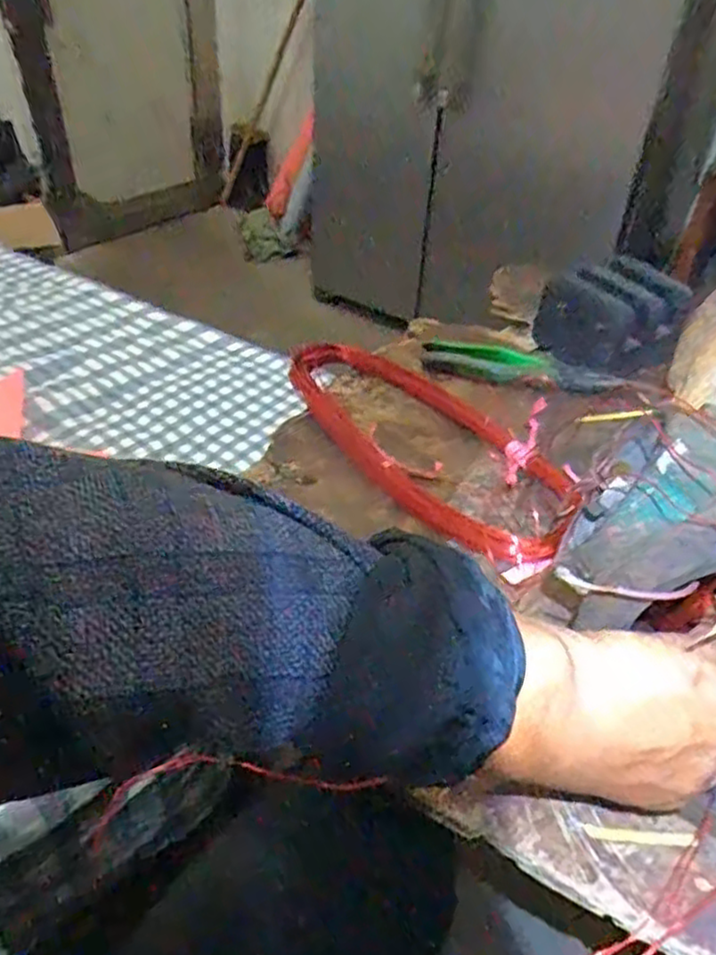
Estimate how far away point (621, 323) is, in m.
0.708
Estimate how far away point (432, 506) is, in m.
0.604
